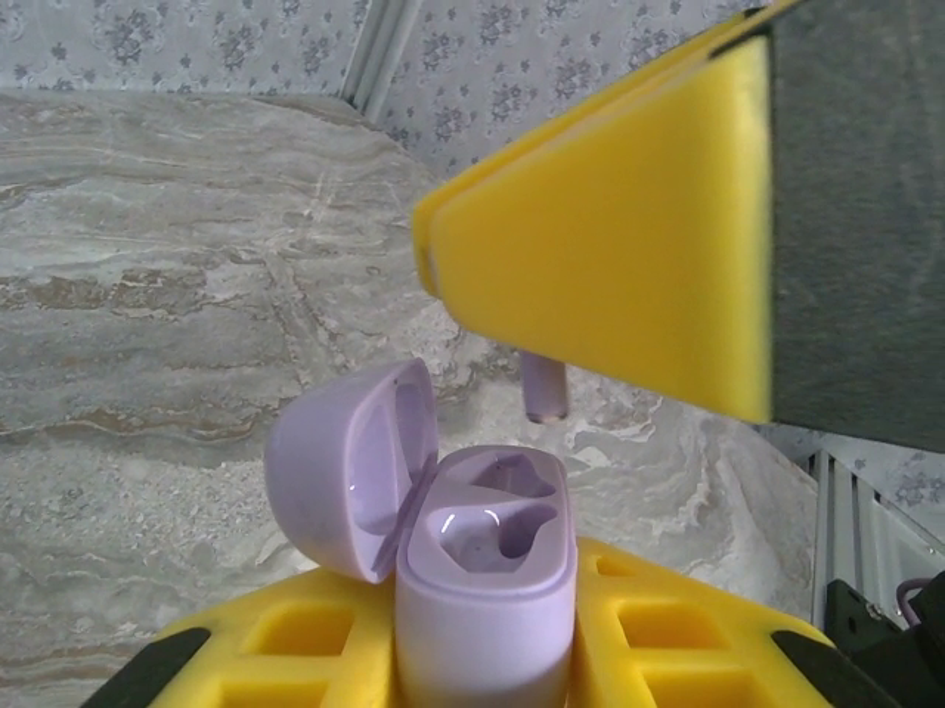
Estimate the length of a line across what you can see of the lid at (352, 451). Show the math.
True span ≈ 2.7 cm
Edges: (306, 555), (393, 363)
Span in the image = √((393 - 306)² + (555 - 363)²) = 211 px
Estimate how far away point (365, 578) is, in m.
0.063
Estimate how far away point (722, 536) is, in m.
0.455
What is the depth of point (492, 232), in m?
0.065
